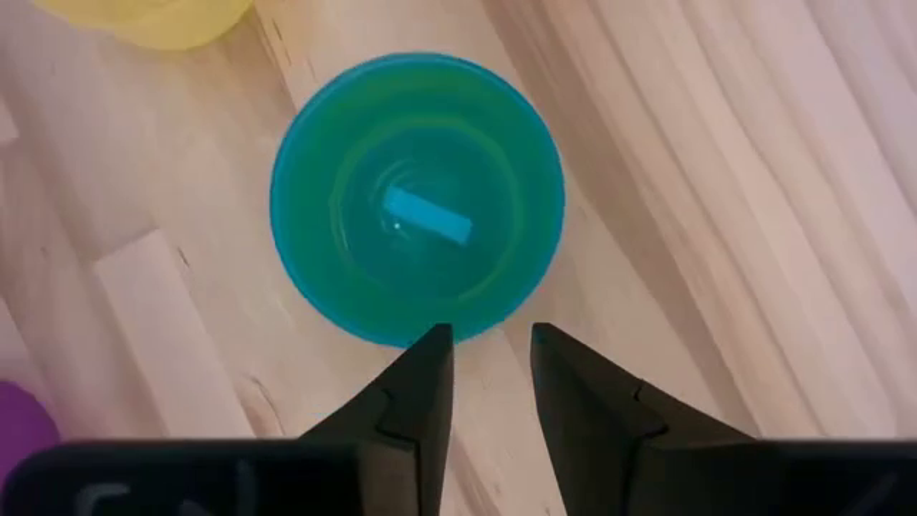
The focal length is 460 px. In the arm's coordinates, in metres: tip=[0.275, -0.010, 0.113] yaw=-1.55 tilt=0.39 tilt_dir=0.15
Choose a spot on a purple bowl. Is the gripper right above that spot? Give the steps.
Purple bowl: at (30, 435)
Spot straight below the gripper: (492, 309)
Error right in the image ≈ -0.230 m
Error up in the image ≈ -0.067 m
Image right, in the arm's axes = (cos(yaw), sin(yaw)) = (cos(-1.55), sin(-1.55)) = (0.021, -1.000)
Image up, in the arm's axes = (-sin(yaw), cos(yaw)) = (1.000, 0.021)
Move = error right × image right + error up × image up = -0.230 × (0.021, -1.000) + (-0.067) × (1.000, 0.021) = (-0.072, 0.229) m
New position = tip + move = (0.275, -0.010) + (-0.072, 0.229) = (0.203, 0.219) m
Length of the move = √((-0.072)² + 0.229²) = 0.240 m
Lined up (within 0.02 m)? 0.240 ≥ 0.02, so no
